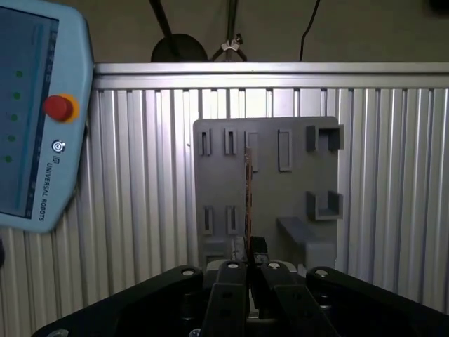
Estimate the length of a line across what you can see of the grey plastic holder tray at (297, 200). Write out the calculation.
Physical size: about 20.0 cm
Edge pixels: (196, 192), (336, 192)
Size in pixels = 336 - 196 = 140 px
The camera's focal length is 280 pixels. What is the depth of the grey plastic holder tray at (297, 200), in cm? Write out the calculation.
Distance = focal length * physical size / size in pixels = 280 * 20.0 / 140 = 40.0 cm
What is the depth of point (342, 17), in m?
1.146
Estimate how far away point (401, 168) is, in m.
0.409
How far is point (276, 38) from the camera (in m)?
1.142
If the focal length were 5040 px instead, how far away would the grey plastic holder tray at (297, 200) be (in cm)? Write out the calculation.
Distance = focal length * physical size / size in pixels = 5040 * 20.0 / 140 = 720.0 cm
